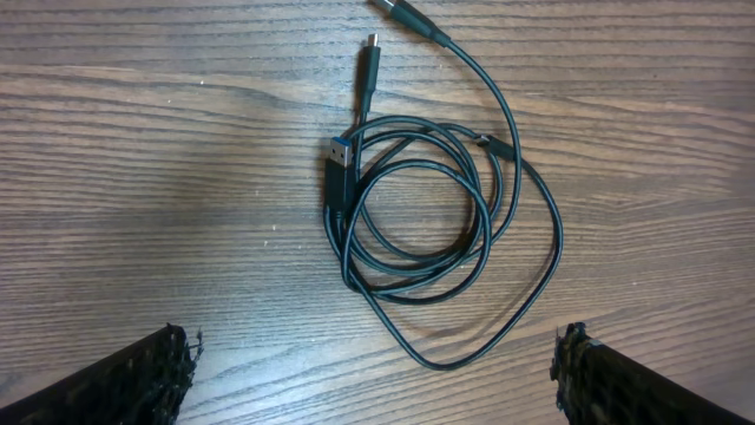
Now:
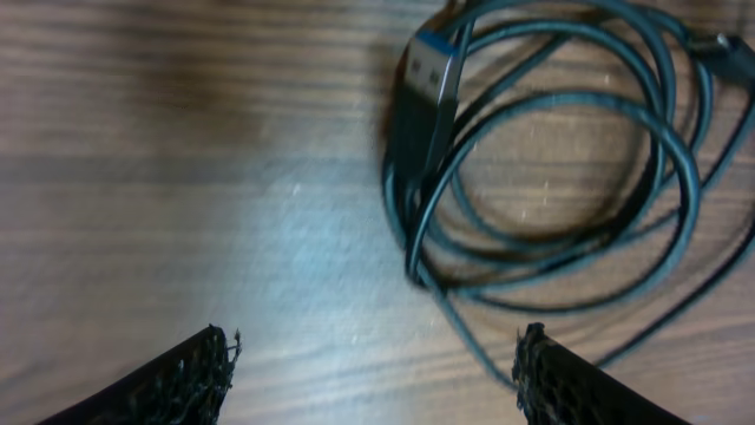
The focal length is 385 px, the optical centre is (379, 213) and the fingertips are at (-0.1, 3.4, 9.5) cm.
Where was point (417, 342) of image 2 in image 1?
[358, 341]
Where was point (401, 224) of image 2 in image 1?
[337, 244]
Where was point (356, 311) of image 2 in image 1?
[313, 316]
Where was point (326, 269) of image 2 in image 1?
[291, 283]
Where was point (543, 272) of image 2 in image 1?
[431, 276]
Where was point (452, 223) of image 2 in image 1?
[372, 247]
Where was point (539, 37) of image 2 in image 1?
[399, 139]
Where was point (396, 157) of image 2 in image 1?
[328, 200]
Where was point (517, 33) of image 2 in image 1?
[386, 137]
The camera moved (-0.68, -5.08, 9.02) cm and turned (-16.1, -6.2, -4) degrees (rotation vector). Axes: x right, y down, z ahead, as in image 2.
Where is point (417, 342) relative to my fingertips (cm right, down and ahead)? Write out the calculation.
Match in image 1: (358, 341)
Lens distortion: small
Without the rotation = (358, 341) rotated by (16.1, 6.2, 4) degrees = (395, 228)
Disparity in y = 228 - 342 = -114 px
Pixels from centre = 228 - 213 = 15 px
Depth = (focal length × move down - pixels from centre × move ahead) / disparity = (385 × (-5.08) - 15 × 9.02) / (-114) = (-1955.8 - 135.3) / (-114) = -2091.1 / (-114) = 18.3 cm
Right of the camera = (x - centre x) × depth / focal length = (417 - 379) × 18.3 / 385 = 1.8 cm
Down from the camera = (y - centre y) × depth / focal length = (342 - 213) × 18.3 / 385 = 6.1 cm
Offset = (right, down, depth) - fingertips = (1.8, 6.1, 18.3) - (-0.1, 3.4, 9.5) = (1.9, 2.7, 8.8) cm
Is that point where the fingertips would close? no
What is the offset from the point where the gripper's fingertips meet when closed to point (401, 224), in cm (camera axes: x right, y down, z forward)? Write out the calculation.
Match in image 1: (337, 244)
Lens distortion: small
Without the rotation = (337, 244) rotated by (16.1, 6.2, 4) degrees = (380, 133)
Disparity in y = 133 - 224 = -91 px
Pixels from centre = 133 - 213 = -80 px
Depth = (focal length × move down - pixels from centre × move ahead) / disparity = (385 × (-5.08) - (-80) × 9.02) / (-91) = (-1955.8 - (-721.6)) / (-91) = -1234.2 / (-91) = 13.6 cm
Right of the camera = (x - centre x) × depth / focal length = (401 - 379) × 13.6 / 385 = 0.8 cm
Down from the camera = (y - centre y) × depth / focal length = (224 - 213) × 13.6 / 385 = 0.4 cm
Offset = (right, down, depth) - fingertips = (0.8, 0.4, 13.6) - (-0.1, 3.4, 9.5) = (0.9, -3.0, 4.1) cm
Is that point where the fingertips would close? no
